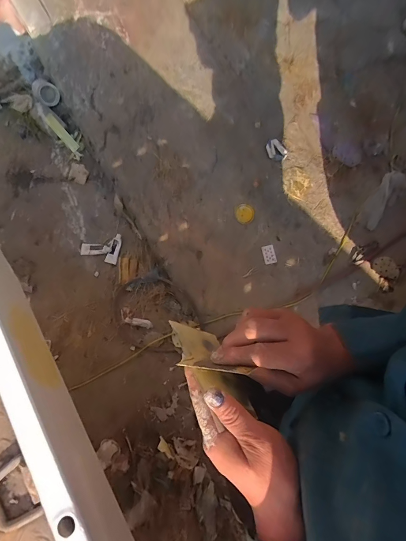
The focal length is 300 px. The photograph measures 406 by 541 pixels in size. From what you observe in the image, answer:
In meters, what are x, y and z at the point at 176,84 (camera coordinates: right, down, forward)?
(-0.127, -0.896, 1.463)

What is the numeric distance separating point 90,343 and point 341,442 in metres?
1.304

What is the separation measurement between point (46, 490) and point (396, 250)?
1.605 metres

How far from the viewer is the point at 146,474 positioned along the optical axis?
50.37 inches

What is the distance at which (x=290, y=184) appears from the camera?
1437mm

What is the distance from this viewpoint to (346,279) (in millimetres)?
1426

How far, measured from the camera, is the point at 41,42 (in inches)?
56.43

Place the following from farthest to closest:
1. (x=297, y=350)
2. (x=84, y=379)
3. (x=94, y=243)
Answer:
(x=94, y=243), (x=84, y=379), (x=297, y=350)

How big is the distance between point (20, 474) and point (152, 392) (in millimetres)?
948

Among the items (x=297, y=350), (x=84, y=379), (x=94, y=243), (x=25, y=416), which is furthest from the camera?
(x=94, y=243)

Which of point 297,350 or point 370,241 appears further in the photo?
point 370,241

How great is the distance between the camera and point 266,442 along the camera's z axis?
0.933ft

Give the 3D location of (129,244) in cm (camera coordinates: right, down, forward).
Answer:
(-37.3, -13.0, 152.8)

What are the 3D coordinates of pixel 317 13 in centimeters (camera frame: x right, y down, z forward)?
(58.9, -132.1, 155.7)

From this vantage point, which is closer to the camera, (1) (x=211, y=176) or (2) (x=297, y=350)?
(2) (x=297, y=350)

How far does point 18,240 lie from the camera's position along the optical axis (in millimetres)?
1508

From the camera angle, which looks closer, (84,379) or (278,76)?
(84,379)

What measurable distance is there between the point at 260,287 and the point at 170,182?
64.4 cm

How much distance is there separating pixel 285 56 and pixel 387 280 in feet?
4.048

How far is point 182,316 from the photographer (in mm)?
1426

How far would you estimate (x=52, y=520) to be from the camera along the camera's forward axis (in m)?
0.387

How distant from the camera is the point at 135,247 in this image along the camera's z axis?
1.513 meters

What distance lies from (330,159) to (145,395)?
1410mm
